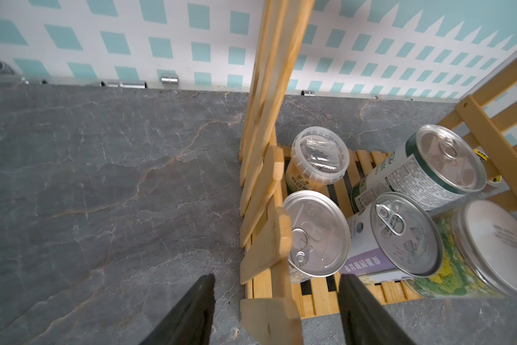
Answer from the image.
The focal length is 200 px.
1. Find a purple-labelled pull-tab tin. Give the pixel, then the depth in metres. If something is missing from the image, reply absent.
[408, 232], 0.19 meters
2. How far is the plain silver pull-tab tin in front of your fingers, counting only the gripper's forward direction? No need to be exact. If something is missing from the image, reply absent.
0.08 meters
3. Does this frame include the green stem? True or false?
false
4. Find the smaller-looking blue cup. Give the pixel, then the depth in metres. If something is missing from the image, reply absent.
absent
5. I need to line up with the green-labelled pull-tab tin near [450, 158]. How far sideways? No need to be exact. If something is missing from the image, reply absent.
right: 0.18 meters
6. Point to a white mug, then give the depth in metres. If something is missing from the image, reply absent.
absent
